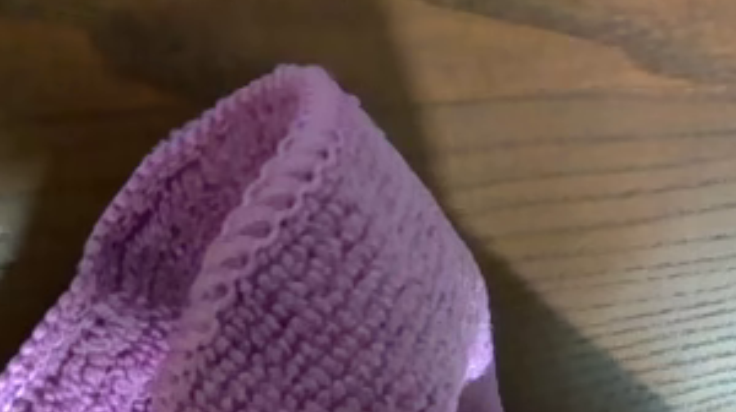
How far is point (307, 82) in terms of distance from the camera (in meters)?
0.098

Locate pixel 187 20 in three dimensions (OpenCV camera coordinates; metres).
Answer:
(-0.026, -0.026, 0.116)

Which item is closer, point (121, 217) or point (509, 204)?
point (121, 217)

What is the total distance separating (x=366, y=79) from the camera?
5.09 inches

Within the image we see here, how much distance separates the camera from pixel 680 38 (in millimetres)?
153

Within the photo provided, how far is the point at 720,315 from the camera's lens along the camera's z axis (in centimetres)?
17.9

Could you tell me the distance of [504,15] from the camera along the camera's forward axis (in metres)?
0.136

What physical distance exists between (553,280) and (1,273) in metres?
0.099

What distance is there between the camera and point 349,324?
8.1 cm

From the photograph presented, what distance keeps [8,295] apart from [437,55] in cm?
7.6

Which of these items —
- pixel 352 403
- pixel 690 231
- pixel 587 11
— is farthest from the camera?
pixel 690 231

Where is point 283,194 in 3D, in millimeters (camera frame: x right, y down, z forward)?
(-9, -1, 86)

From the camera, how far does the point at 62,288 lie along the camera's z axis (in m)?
0.117

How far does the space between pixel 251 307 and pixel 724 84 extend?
119 mm

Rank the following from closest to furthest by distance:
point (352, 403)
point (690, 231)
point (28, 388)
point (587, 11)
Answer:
point (352, 403) → point (28, 388) → point (587, 11) → point (690, 231)

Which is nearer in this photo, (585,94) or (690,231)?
(585,94)

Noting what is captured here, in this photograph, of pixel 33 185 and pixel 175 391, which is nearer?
pixel 175 391

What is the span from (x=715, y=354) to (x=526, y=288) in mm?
60

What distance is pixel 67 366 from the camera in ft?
0.352

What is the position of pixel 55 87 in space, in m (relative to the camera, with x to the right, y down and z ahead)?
(-0.043, -0.016, 0.110)

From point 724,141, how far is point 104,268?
124mm

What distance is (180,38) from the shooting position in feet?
0.379

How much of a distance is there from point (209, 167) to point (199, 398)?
0.116ft
